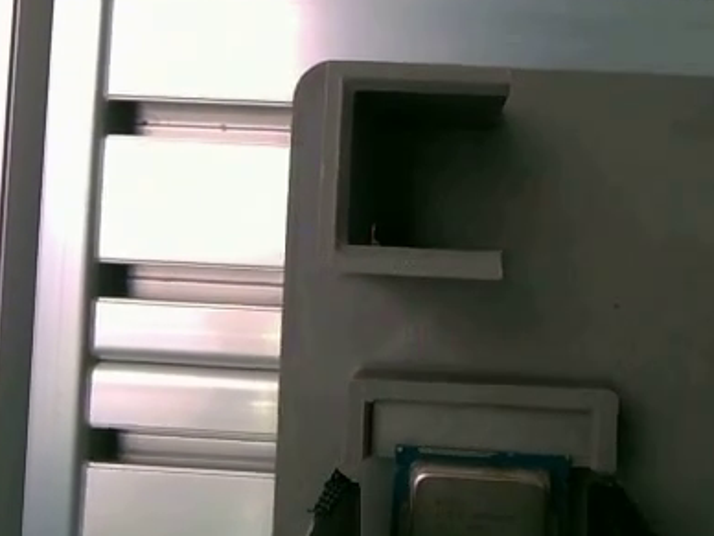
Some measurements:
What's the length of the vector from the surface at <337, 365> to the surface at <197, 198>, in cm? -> 5.3 cm.
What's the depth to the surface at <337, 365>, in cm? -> 17.2 cm.
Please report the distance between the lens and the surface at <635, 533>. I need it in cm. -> 12.2 cm.
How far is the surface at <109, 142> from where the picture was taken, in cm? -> 18.4 cm.
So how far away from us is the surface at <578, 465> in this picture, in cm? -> 15.6 cm.
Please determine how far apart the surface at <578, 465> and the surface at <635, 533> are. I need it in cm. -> 3.5 cm.
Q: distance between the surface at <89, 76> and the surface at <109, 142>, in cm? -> 1.7 cm.
